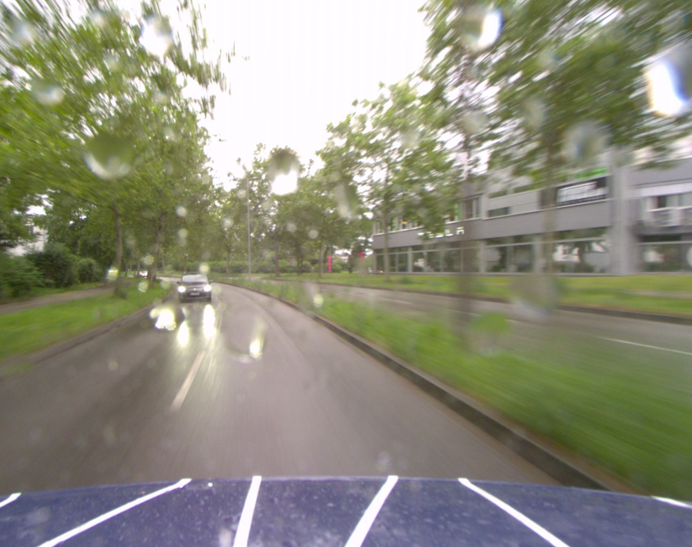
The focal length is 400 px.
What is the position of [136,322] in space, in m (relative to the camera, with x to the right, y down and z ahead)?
(-7.41, 1.73, 12.87)

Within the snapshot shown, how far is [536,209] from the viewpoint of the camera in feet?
108

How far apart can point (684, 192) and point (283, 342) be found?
119 feet

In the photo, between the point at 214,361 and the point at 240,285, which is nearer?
the point at 214,361

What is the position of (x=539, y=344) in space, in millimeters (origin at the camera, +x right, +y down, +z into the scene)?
(3817, 1473, 9522)

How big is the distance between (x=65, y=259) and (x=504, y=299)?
94.5 ft

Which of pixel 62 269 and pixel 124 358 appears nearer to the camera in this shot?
pixel 124 358

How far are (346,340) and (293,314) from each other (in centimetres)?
624

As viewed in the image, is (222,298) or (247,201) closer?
(222,298)

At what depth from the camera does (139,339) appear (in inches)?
374

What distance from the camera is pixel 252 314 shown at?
1482 cm

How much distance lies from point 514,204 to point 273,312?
82.8 ft

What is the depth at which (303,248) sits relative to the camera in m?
56.8

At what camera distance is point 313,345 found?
8.92m

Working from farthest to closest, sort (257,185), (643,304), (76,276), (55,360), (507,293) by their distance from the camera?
(257,185) → (76,276) → (507,293) → (643,304) → (55,360)

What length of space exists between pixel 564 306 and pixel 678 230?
25980 millimetres

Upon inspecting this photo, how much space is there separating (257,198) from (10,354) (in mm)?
49041

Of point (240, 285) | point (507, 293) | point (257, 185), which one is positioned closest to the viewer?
point (507, 293)

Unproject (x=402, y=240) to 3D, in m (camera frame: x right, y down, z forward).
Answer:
(5.39, -3.65, 47.11)

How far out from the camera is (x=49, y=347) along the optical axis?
24.2 feet

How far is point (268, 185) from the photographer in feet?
190

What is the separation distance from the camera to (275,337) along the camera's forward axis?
992cm

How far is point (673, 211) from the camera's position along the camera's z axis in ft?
113
